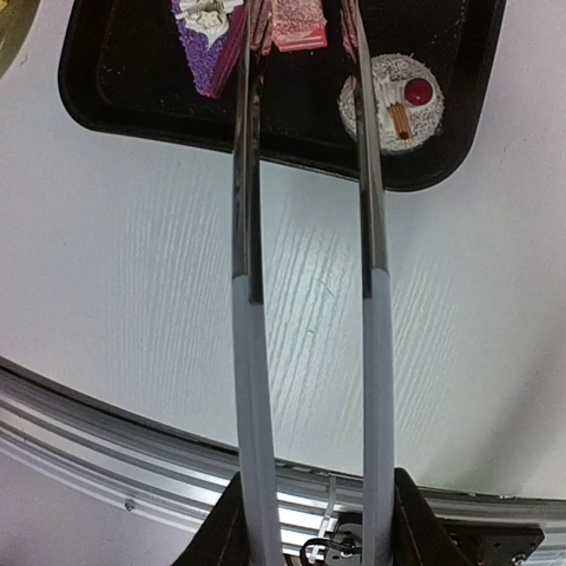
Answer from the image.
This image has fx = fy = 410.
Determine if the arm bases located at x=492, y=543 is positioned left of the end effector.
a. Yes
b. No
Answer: b.
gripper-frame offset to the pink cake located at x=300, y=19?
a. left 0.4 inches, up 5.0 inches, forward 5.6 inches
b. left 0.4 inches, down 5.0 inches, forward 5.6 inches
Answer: a.
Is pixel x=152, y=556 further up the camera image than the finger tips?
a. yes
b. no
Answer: b.
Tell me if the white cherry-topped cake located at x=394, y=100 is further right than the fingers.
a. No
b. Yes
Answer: b.
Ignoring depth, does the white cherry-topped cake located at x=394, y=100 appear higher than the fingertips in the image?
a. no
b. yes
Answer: b.
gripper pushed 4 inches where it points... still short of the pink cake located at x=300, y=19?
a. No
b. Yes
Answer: b.
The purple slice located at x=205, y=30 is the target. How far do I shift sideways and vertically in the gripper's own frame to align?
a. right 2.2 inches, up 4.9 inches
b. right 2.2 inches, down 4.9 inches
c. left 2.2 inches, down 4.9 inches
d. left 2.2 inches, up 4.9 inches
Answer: d.
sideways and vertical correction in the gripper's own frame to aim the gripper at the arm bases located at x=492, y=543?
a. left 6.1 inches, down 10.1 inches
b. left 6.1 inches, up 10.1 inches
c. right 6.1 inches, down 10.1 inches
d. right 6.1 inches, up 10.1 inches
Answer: c.
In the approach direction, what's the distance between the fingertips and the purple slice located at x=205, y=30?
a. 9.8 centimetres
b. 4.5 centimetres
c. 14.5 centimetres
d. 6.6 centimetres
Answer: c.
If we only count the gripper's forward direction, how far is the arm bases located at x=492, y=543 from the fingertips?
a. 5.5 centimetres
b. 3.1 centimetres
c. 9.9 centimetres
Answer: c.
